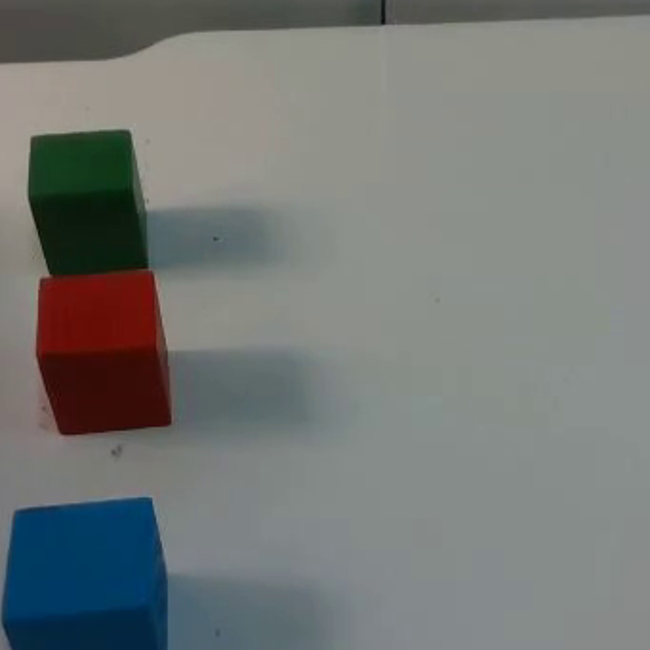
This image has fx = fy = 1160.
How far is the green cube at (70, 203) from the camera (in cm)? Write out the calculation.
Physical span ≈ 5.1 cm
Edges: (31, 206), (142, 199)
Span in pixels = √((142 − 31)² + (206 − 199)²) = 111 px
Distance from the camera = focal length × physical span / span in pixels = 1160 × 5.1 / 111 = 53.3 cm
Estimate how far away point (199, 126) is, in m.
0.678
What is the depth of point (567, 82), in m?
0.715
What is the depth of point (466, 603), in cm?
46.0
